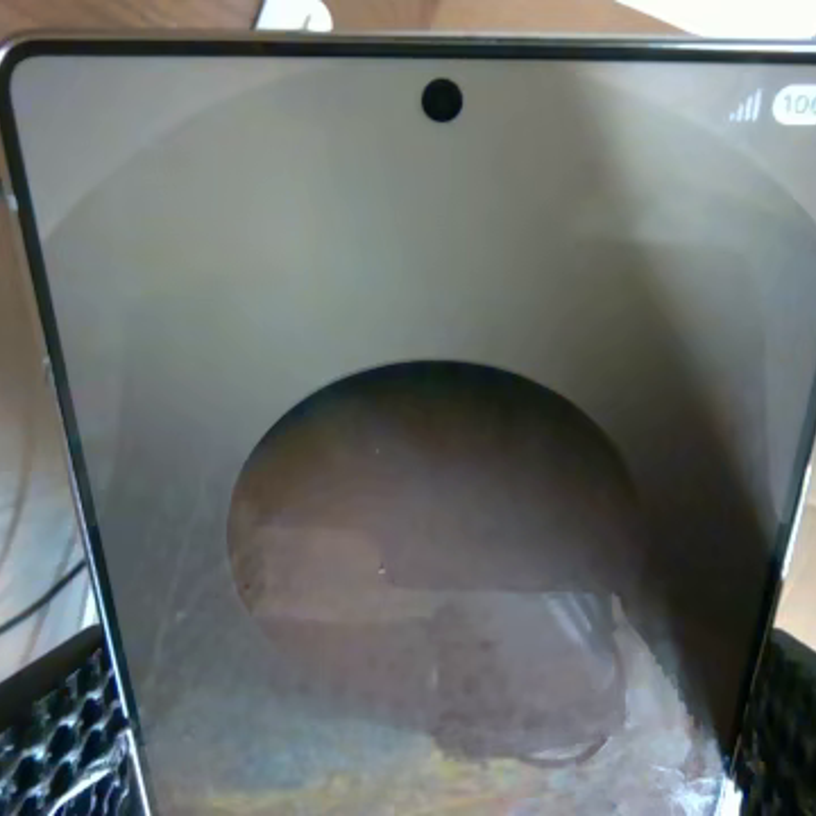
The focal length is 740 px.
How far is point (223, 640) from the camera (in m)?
0.09
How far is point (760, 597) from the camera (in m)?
0.09
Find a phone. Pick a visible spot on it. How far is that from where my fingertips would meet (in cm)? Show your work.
Where the fingertips would meet: pixel (429, 669), depth ≈ 9.5 cm
Phone: pixel (443, 270), depth ≈ 7.3 cm
Ahead = object depth − fingertip depth = 7.3 − 9.5 = -2.2 cm
Right of the fingertips ≈ 0.2 cm
Down from the fingertips ≈ -4.7 cm
Distance = √(ahead² + right² + down²) = √((-2.2)² + 0.2² + (-4.7)²) = 5.2 cm
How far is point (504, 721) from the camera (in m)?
0.09
